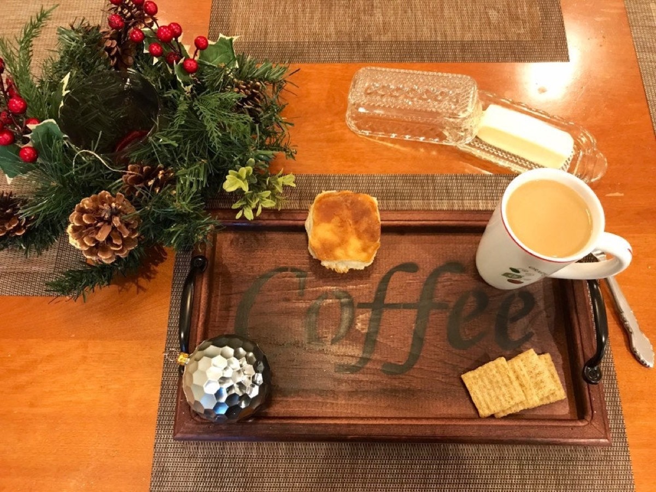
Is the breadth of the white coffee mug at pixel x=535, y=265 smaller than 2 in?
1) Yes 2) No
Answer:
2
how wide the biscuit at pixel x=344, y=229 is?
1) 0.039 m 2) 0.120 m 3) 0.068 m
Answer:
3
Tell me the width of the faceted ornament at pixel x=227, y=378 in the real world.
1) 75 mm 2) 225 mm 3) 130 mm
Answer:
1
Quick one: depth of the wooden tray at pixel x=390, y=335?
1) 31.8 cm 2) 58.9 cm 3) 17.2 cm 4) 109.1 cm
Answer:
2
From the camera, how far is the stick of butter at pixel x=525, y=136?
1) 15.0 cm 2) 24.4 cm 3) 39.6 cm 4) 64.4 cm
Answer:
4
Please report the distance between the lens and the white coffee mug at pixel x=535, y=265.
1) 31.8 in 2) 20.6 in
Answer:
2
